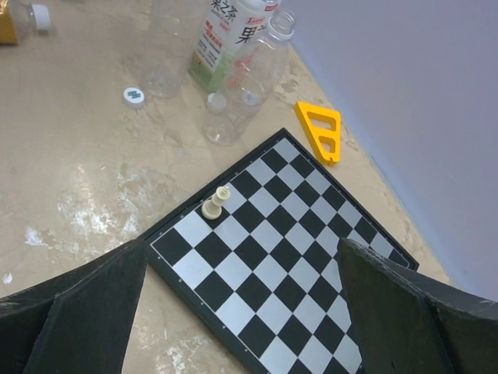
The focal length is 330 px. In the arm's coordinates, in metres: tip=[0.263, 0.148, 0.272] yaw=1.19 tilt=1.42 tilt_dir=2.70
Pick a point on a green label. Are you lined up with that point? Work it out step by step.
Green label: at (229, 34)
Where the gripper would land if lowered vertically: (152, 335)
Offset right in the image: about 0.031 m
Offset up in the image: about 0.374 m
Image right, in the arm's axes = (cos(yaw), sin(yaw)) = (cos(1.19), sin(1.19)) = (0.372, 0.928)
Image up, in the arm's axes = (-sin(yaw), cos(yaw)) = (-0.928, 0.372)
Move = offset right * image right + offset up * image up = 0.031 * (0.372, 0.928) + 0.374 * (-0.928, 0.372) = (-0.336, 0.168) m
Goal = tip + move = (0.263, 0.148) + (-0.336, 0.168) = (-0.073, 0.316) m
Length of the move = sqrt((-0.336)^2 + 0.168^2) = 0.376 m
Lined up (within 0.02 m)? 0.376 >= 0.02, so no
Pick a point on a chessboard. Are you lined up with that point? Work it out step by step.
Chessboard: at (305, 277)
Where the gripper would land if lowered vertically: (152, 335)
Offset right in the image: about 0.185 m
Offset up in the image: about 0.082 m
Image right, in the arm's axes = (cos(yaw), sin(yaw)) = (cos(1.19), sin(1.19)) = (0.372, 0.928)
Image up, in the arm's axes = (-sin(yaw), cos(yaw)) = (-0.928, 0.372)
Move = offset right * image right + offset up * image up = 0.185 * (0.372, 0.928) + 0.082 * (-0.928, 0.372) = (-0.007, 0.202) m
Goal = tip + move = (0.263, 0.148) + (-0.007, 0.202) = (0.256, 0.350) m
Length of the move = sqrt((-0.007)^2 + 0.202^2) = 0.202 m
Lined up (within 0.02 m)? 0.202 >= 0.02, so no
